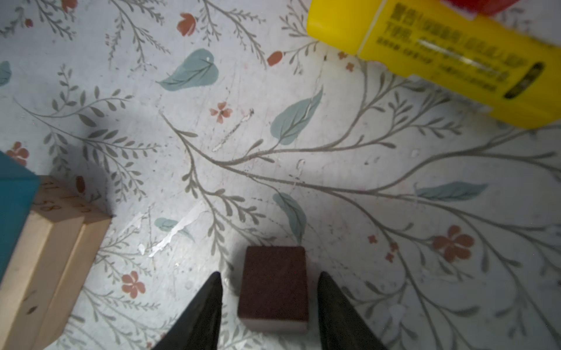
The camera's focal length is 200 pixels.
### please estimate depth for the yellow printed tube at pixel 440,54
Estimated at 7.1 centimeters.

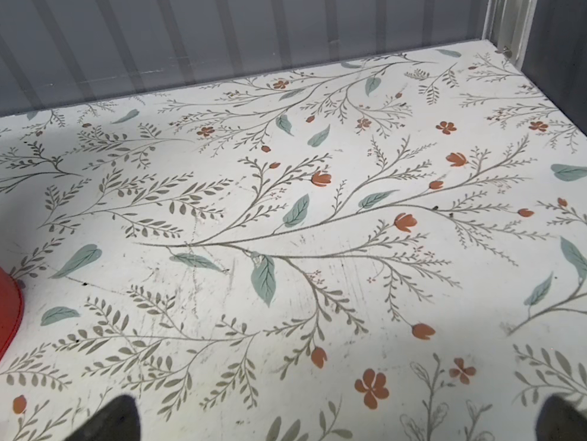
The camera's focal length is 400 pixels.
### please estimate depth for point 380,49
Estimated at 45.2 centimeters.

